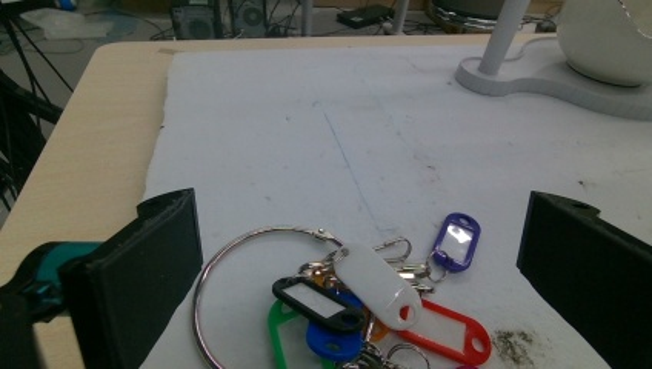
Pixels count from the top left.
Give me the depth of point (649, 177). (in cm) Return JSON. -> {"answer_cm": 26.2}
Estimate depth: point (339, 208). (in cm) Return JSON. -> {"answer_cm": 21.4}
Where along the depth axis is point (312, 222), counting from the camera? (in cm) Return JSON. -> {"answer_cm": 20.4}
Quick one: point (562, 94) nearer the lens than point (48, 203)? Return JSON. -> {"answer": false}
